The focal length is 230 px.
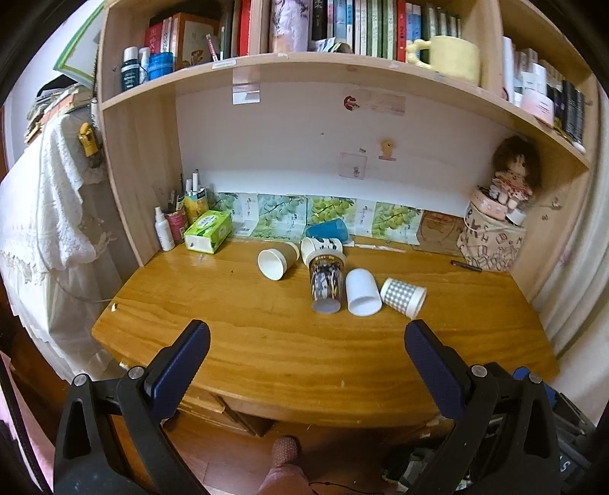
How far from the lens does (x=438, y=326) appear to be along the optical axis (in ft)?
1.360

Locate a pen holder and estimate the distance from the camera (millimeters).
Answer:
(196, 203), 631 millimeters

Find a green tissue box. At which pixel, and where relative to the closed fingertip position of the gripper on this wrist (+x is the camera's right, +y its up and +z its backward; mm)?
(208, 231), offset (-251, 95, -441)

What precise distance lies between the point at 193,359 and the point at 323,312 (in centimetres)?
37.8

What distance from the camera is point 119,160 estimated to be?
0.390 metres

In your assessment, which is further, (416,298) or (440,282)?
(440,282)

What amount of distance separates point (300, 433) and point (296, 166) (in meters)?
1.027

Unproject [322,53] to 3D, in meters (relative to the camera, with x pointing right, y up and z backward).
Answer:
(0.023, 0.274, -0.230)

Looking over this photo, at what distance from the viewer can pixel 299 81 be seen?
48.4 centimetres

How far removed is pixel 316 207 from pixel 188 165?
44.2cm

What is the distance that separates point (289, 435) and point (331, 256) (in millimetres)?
825

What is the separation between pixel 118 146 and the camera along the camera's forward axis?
1.214 feet

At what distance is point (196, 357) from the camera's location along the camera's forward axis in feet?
0.293

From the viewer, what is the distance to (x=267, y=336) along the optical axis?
0.403m

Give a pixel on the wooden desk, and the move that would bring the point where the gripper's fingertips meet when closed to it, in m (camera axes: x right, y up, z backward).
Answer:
[266, 342], offset (-0.069, -0.122, -0.261)

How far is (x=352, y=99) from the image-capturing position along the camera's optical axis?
0.496m

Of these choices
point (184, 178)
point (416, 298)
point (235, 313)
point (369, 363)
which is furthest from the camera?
point (184, 178)

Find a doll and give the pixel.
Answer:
(511, 175)

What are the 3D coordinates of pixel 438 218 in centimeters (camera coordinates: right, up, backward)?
(42.1, 11.4, -64.9)

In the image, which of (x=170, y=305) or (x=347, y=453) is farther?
(x=347, y=453)

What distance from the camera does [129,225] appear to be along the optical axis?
0.469m

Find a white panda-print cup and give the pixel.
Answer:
(322, 246)

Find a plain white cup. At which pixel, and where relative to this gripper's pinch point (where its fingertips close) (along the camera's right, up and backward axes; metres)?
(362, 292), offset (0.107, -0.036, -0.296)
